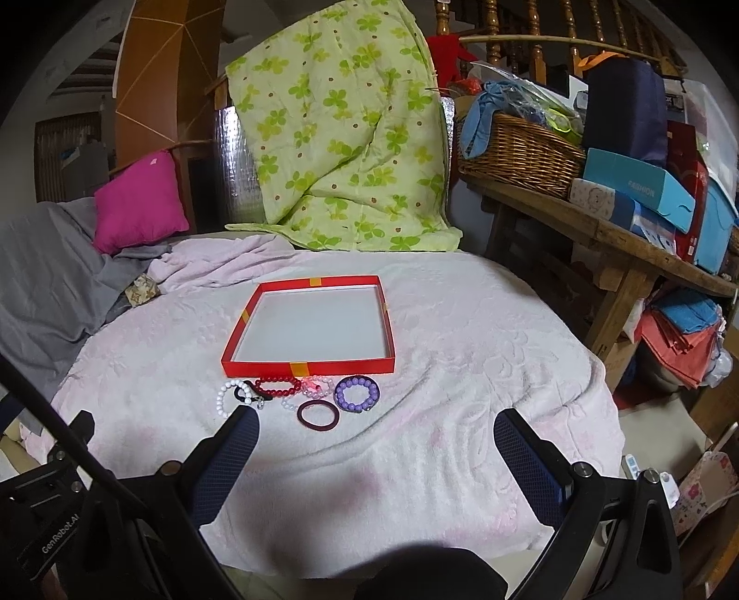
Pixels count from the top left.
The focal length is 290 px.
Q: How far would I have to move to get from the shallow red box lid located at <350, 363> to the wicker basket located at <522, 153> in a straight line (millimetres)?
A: My estimate is 751 mm.
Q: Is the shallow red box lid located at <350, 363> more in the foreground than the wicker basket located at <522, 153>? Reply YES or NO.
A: YES
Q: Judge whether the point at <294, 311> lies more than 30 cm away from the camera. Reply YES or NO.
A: YES
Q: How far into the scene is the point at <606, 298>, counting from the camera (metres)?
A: The point at <606, 298> sits about 0.543 m away.
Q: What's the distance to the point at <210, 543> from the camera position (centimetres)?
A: I'd estimate 20.5 cm.
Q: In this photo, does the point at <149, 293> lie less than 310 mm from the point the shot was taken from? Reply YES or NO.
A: NO
